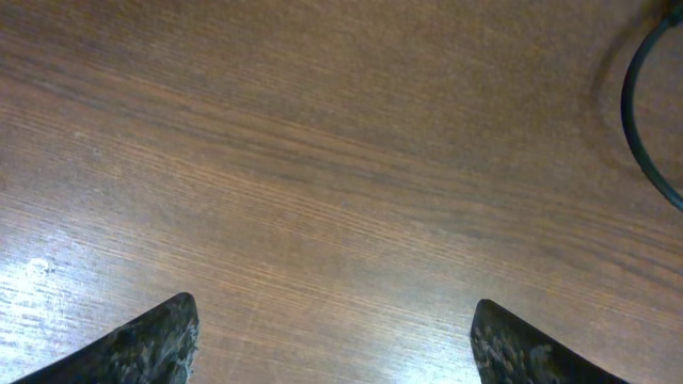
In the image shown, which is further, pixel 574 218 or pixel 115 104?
pixel 574 218

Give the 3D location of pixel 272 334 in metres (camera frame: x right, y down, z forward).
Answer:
(-0.042, 0.086, 0.211)

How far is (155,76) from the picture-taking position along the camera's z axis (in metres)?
0.187

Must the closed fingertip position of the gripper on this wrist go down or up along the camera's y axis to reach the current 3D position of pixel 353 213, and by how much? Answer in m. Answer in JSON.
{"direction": "up", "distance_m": 0.021}

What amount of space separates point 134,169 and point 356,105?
13.0 centimetres

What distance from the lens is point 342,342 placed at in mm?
215

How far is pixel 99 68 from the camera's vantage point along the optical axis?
0.606ft

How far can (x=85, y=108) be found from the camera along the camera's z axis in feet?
0.612

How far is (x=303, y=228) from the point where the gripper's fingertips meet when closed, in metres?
0.112

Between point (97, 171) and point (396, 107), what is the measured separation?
6.75 inches

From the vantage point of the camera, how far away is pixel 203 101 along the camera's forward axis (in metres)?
0.191

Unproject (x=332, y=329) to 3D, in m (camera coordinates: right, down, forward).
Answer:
(-0.006, 0.084, 0.213)

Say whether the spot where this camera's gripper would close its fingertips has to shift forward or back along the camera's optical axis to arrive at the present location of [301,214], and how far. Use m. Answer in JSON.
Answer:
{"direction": "forward", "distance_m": 0.108}

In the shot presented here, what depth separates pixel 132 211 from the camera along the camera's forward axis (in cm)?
19.5

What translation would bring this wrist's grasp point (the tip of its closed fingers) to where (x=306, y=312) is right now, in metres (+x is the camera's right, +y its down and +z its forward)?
(-0.021, 0.039, 0.115)

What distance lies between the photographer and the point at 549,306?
8.78 inches

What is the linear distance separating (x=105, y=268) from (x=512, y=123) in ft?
0.831

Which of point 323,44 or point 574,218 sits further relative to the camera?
point 574,218

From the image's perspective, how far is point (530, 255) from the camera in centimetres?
21.7

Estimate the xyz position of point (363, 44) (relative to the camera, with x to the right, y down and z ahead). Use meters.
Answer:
(0.012, -0.083, 0.194)

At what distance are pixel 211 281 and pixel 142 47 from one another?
135 mm

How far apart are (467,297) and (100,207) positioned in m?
0.224

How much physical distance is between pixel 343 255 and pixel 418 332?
7.0 centimetres

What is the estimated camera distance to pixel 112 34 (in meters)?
0.183
